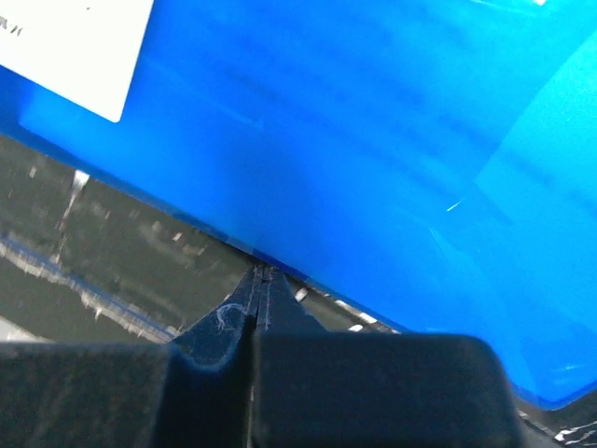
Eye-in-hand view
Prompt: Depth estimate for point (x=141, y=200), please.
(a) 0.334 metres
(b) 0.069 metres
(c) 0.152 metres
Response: (c) 0.152 metres

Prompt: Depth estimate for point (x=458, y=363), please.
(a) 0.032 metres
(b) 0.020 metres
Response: (a) 0.032 metres

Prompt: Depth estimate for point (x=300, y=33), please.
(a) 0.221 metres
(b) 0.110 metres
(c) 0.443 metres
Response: (b) 0.110 metres

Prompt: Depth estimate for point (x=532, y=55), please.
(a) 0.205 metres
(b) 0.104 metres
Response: (b) 0.104 metres

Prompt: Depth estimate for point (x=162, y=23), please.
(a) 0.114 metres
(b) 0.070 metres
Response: (a) 0.114 metres

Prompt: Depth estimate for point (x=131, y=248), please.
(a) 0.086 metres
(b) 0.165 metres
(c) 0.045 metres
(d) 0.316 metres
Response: (b) 0.165 metres

